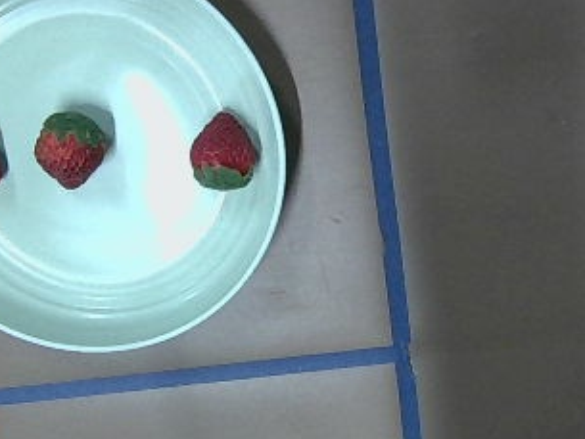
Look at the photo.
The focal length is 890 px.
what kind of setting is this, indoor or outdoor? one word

Indoor

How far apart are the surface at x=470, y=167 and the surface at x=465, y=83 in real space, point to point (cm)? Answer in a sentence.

Between the surface at x=470, y=167 and the surface at x=465, y=83, the distance is 4.3 cm.

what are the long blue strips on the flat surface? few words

strips of blue tape

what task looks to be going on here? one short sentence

Strawberries are being picked from or placed onto a plate.

